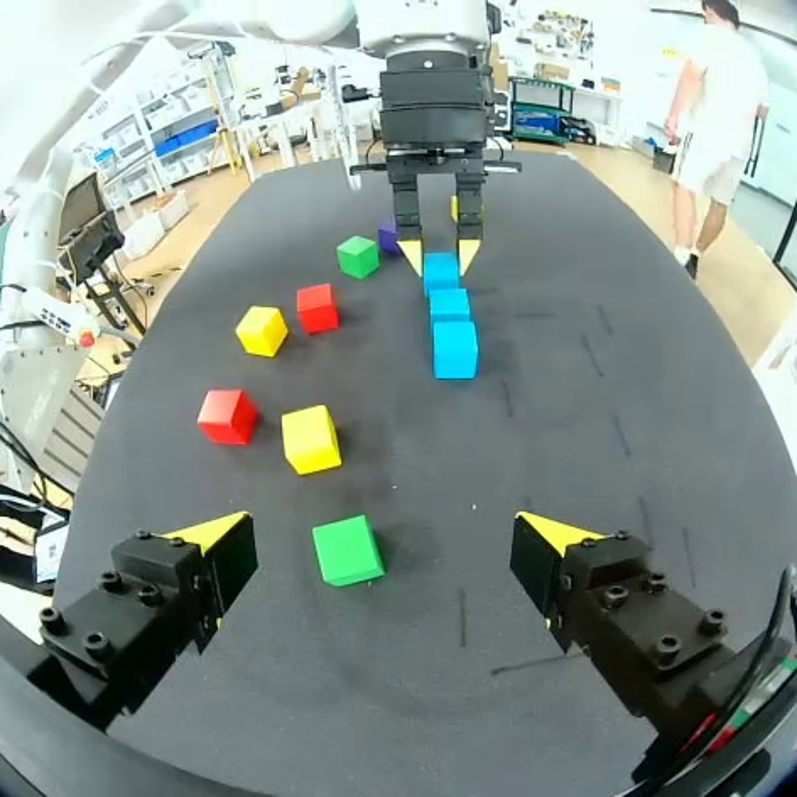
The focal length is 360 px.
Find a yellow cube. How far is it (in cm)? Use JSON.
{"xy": [311, 448], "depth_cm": 20.8}
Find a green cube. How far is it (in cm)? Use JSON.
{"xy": [345, 544], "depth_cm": 17.1}
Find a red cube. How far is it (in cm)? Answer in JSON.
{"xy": [228, 412], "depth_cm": 22.8}
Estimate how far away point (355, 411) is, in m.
0.257
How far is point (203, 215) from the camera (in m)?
2.461
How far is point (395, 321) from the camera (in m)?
0.308
